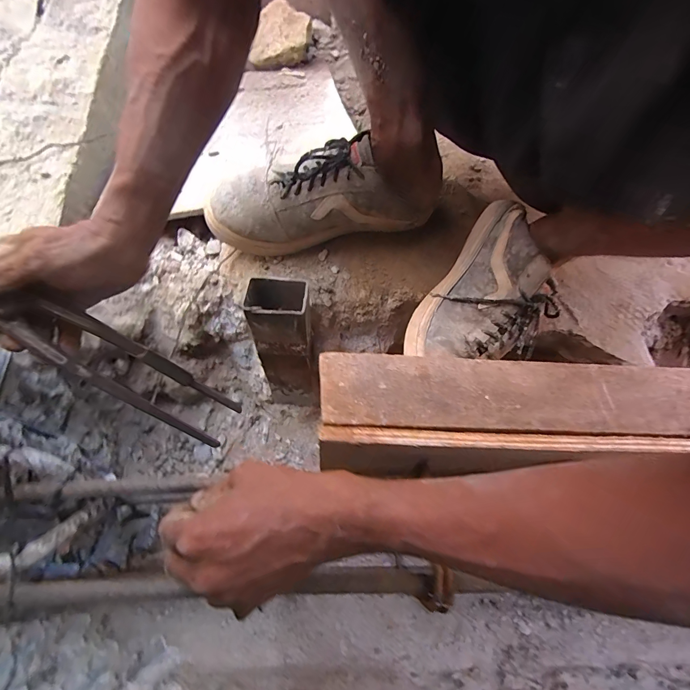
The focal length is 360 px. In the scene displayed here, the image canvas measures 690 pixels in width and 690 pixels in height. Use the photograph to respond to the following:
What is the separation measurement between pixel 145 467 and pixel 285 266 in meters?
0.356

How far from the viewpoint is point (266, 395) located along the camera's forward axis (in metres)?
0.532

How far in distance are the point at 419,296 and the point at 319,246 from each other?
135 mm

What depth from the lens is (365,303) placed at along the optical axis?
0.425 metres

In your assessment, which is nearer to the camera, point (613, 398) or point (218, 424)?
point (613, 398)

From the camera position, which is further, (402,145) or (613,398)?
(402,145)

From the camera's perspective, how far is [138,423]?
1.733 ft

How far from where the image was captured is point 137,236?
0.956 ft

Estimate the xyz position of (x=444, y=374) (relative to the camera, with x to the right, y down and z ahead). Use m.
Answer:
(0.079, 0.023, 0.282)

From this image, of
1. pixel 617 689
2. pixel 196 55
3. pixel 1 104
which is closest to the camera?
pixel 196 55

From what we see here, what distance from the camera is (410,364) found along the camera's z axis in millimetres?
282

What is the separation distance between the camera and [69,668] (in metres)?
0.329

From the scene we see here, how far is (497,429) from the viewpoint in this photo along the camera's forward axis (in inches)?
10.50

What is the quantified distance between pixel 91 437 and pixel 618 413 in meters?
0.567

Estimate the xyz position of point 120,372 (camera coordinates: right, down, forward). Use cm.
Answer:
(-30.0, 3.7, 47.6)

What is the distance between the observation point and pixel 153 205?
0.293 m

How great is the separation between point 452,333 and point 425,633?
0.358m

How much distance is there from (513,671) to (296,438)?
38.1cm

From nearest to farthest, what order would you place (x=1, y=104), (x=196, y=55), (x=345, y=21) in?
1. (x=196, y=55)
2. (x=345, y=21)
3. (x=1, y=104)

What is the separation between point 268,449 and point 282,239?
0.325 metres

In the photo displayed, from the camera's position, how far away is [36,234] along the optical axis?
253 millimetres

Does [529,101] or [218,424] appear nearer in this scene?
[529,101]

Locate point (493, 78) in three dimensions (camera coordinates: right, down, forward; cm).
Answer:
(16.5, -29.6, 39.6)
